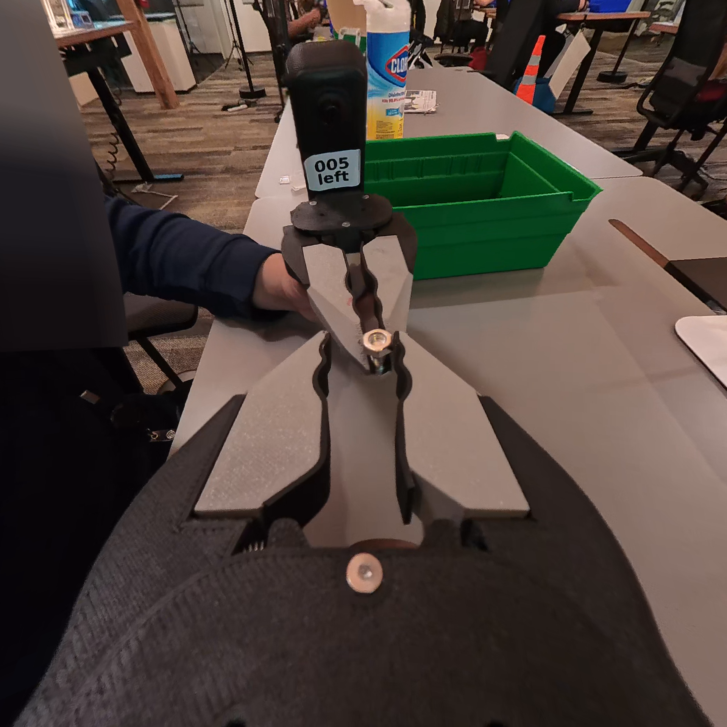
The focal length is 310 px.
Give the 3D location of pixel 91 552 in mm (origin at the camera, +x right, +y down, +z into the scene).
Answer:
(-242, 168, 271)

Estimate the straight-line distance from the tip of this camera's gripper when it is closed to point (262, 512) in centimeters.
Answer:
10.3

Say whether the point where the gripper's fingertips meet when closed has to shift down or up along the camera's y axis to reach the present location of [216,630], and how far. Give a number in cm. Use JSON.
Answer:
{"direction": "down", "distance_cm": 5.3}

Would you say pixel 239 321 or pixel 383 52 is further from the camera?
pixel 383 52

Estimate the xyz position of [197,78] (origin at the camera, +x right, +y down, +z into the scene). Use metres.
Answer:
(-2.657, -4.560, 4.881)

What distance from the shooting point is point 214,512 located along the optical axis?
0.063 metres

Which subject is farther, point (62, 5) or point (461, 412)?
point (62, 5)

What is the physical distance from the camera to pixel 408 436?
80 mm

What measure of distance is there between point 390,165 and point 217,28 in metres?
7.052

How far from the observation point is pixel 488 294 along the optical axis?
0.381 m

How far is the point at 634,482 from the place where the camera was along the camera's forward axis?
0.774 feet

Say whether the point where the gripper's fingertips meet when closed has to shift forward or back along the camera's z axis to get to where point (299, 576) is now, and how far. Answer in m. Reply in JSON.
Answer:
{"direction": "back", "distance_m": 0.104}

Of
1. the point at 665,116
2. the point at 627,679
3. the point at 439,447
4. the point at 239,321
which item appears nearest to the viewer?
the point at 627,679

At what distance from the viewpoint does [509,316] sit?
0.355 meters

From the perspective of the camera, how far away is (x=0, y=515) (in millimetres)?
220

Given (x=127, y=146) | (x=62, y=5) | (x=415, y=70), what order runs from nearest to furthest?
(x=415, y=70) < (x=62, y=5) < (x=127, y=146)

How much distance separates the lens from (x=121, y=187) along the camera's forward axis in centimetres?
247.6

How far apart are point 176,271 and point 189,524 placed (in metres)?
0.365

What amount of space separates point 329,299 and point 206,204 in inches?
104.02

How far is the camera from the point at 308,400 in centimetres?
9.2

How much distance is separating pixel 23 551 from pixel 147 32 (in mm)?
5573

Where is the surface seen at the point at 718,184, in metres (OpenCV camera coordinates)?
(2.549, -1.285, 2.191)

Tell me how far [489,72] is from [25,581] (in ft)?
7.893

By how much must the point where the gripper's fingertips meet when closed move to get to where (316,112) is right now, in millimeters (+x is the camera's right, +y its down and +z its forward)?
(-27, -135, 29)

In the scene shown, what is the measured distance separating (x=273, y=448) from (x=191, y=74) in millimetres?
6627

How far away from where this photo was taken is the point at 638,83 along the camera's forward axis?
402.7 cm
